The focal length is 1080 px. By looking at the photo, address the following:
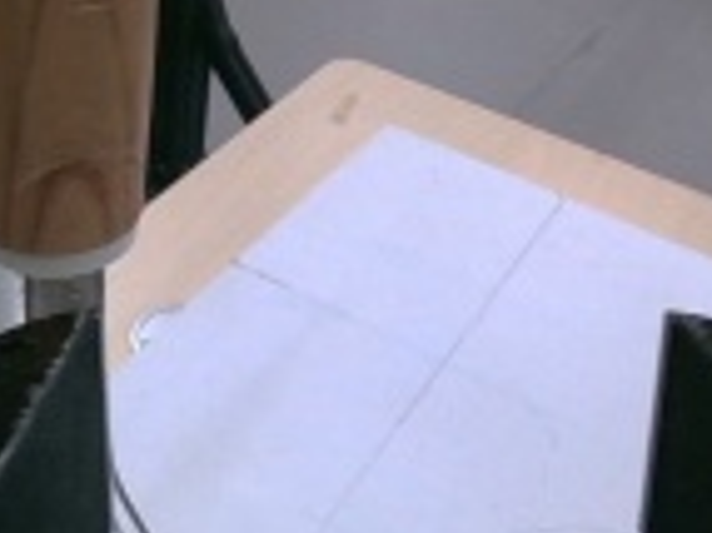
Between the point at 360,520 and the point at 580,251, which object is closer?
the point at 360,520

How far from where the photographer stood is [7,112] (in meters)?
0.100

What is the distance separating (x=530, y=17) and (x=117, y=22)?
2381 millimetres

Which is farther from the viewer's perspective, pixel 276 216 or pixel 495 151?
pixel 495 151

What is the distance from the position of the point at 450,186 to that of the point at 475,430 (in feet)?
0.699

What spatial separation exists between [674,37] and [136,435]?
7.108 ft

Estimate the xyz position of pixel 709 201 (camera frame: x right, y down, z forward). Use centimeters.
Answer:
(23.9, -4.3, 76.2)

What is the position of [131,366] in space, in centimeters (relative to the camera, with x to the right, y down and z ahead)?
(-11.2, 5.0, 52.9)

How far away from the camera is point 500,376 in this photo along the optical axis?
57.3cm

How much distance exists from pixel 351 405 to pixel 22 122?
0.449 meters

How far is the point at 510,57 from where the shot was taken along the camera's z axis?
7.298 ft

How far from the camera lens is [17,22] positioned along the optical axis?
96mm

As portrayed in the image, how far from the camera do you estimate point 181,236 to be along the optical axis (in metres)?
0.632

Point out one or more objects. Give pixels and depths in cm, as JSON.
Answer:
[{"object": "wooden handle", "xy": [47, 2], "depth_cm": 9.2}]

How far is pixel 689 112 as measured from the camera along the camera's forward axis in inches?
85.41

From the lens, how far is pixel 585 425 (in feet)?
1.823

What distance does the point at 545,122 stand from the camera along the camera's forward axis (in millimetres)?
2046

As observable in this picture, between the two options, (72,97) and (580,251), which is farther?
(580,251)
